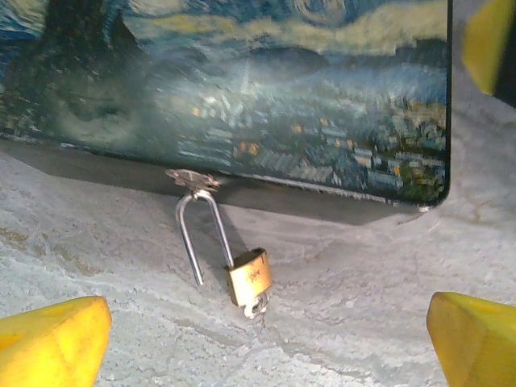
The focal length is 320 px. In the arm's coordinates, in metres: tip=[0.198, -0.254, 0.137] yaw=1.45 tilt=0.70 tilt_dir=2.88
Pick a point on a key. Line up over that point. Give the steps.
Key: at (257, 305)
Going straight down, the gripper lands at: (247, 293)
Error right in the picture ≈ 0.008 m
Error up in the picture ≈ -0.009 m
Picture right, in the arm's axes = (cos(yaw), sin(yaw)) = (cos(1.45), sin(1.45)) = (0.121, 0.993)
Picture up, in the arm's axes = (-sin(yaw), cos(yaw)) = (-0.993, 0.121)
Move = error right · picture right + error up · picture up = 0.008 · (0.121, 0.993) + (-0.009) · (-0.993, 0.121) = (0.010, 0.007) m
Target = tip + move = (0.198, -0.254) + (0.010, 0.007) = (0.208, -0.247) m
Distance to move = √(0.010² + 0.007²) = 0.012 m
Lined up before moving (within 0.02 m)? 0.012 < 0.02, so yes
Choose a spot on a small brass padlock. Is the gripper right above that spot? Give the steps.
Small brass padlock: at (249, 276)
Going straight down, the gripper lands at: (247, 293)
Error right in the picture ≈ 0.001 m
Error up in the picture ≈ 0.009 m
Picture right, in the arm's axes = (cos(yaw), sin(yaw)) = (cos(1.45), sin(1.45)) = (0.121, 0.993)
Picture up, in the arm's axes = (-sin(yaw), cos(yaw)) = (-0.993, 0.121)
Move = error right · picture right + error up · picture up = 0.001 · (0.121, 0.993) + 0.009 · (-0.993, 0.121) = (-0.009, 0.002) m
Target = tip + move = (0.198, -0.254) + (-0.009, 0.002) = (0.189, -0.252) m
Distance to move = √((-0.009)² + 0.002²) = 0.009 m
Lined up (within 0.02 m)? 0.009 < 0.02, so yes
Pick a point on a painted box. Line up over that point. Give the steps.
Painted box: at (242, 89)
Going straight down, the gripper lands at: (247, 293)
Error right in the picture ≈ -0.007 m
Error up in the picture ≈ 0.097 m
Picture right, in the arm's axes = (cos(yaw), sin(yaw)) = (cos(1.45), sin(1.45)) = (0.121, 0.993)
Picture up, in the arm's axes = (-sin(yaw), cos(yaw)) = (-0.993, 0.121)
Move = error right · picture right + error up · picture up = -0.007 · (0.121, 0.993) + 0.097 · (-0.993, 0.121) = (-0.097, 0.005) m
Target = tip + move = (0.198, -0.254) + (-0.097, 0.005) = (0.101, -0.249) m
Distance to move = √((-0.097)² + 0.005²) = 0.097 m
Lined up before moving (within 0.02 m)? 0.097 ≥ 0.02, so no
